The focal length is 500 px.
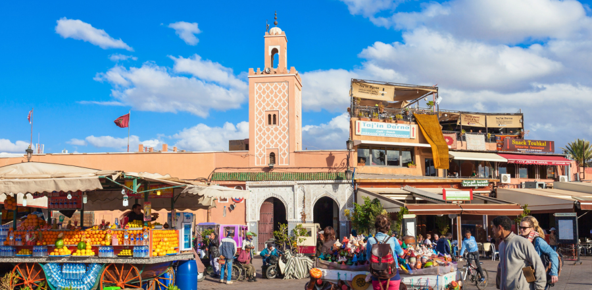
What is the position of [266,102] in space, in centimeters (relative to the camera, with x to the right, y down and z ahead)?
(-152, -215, 2552)

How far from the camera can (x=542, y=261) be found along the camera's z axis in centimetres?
606

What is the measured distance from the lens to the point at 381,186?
24422mm

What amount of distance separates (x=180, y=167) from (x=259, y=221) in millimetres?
4911

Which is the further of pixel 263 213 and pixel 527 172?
pixel 527 172

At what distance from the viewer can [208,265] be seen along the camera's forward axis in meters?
16.3

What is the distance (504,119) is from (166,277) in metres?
26.9

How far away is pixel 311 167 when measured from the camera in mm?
24812

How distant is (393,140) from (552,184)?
9831 mm

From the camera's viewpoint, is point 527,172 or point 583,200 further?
point 527,172

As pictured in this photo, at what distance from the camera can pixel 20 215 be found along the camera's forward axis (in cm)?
1210

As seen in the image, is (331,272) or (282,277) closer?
(331,272)

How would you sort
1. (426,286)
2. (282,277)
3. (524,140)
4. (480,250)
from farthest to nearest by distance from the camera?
1. (524,140)
2. (480,250)
3. (282,277)
4. (426,286)

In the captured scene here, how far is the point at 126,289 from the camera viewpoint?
9.23 meters

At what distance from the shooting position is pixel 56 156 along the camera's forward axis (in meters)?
25.8

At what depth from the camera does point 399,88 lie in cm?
2753

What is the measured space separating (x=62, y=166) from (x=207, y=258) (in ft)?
24.7

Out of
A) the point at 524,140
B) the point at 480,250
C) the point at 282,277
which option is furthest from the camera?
the point at 524,140

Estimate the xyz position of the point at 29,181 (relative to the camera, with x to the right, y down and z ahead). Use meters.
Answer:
(-4.79, 0.66, 9.04)

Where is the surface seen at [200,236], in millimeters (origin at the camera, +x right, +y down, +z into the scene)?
(-3778, 3648, 20016)

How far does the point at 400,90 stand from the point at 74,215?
714 inches

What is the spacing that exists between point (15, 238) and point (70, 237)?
1200mm

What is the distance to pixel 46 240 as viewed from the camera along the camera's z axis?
32.1ft
